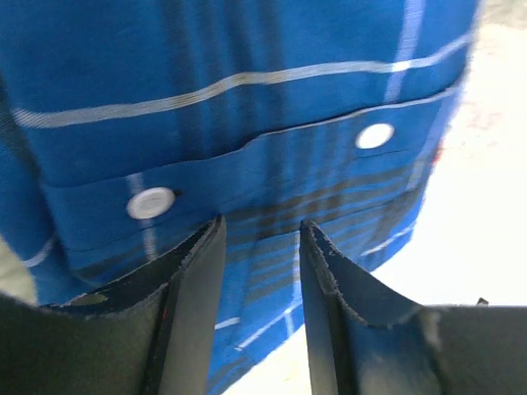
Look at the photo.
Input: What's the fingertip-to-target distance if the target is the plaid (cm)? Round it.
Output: 6 centimetres
